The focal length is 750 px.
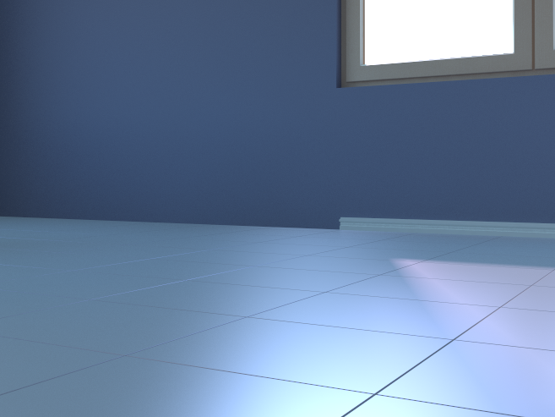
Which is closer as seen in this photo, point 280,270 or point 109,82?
point 280,270

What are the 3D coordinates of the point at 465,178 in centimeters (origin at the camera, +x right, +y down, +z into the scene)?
(87, -14, 349)

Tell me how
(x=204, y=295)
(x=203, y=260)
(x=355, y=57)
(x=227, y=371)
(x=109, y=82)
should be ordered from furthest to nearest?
1. (x=109, y=82)
2. (x=355, y=57)
3. (x=203, y=260)
4. (x=204, y=295)
5. (x=227, y=371)

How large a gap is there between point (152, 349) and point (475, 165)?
102 inches

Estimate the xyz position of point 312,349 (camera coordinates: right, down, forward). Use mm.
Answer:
(54, 214, 1156)

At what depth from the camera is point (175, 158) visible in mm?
4256

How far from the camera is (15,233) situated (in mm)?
3432

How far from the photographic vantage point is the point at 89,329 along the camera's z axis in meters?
1.29

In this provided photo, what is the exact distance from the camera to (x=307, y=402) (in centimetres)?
89

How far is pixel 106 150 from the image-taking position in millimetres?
4494

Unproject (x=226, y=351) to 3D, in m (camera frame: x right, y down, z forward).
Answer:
(-0.08, 0.21, 1.14)

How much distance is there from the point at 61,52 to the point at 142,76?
0.68 metres

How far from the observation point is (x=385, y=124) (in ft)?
12.0

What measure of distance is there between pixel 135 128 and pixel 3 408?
11.9ft

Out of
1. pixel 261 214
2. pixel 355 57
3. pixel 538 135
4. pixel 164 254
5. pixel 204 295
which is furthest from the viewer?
pixel 261 214

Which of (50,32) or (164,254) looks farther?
(50,32)

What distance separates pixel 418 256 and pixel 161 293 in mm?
1100

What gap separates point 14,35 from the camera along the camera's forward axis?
4.84 m

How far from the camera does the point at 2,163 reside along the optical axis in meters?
4.93

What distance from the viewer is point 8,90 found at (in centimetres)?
488

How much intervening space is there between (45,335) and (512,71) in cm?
275

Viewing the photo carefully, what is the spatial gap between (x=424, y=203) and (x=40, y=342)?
8.64ft

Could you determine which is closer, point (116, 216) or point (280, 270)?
point (280, 270)
